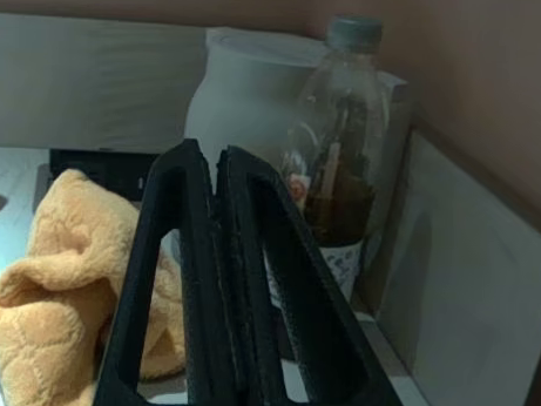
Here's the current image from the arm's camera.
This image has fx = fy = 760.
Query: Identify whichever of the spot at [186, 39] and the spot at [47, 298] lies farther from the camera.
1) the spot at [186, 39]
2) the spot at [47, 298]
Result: 1
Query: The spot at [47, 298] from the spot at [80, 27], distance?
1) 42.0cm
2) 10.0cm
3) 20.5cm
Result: 1
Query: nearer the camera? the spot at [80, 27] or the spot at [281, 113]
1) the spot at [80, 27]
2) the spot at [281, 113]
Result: 2
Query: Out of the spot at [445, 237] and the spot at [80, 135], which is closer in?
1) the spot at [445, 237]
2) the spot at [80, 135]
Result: 1
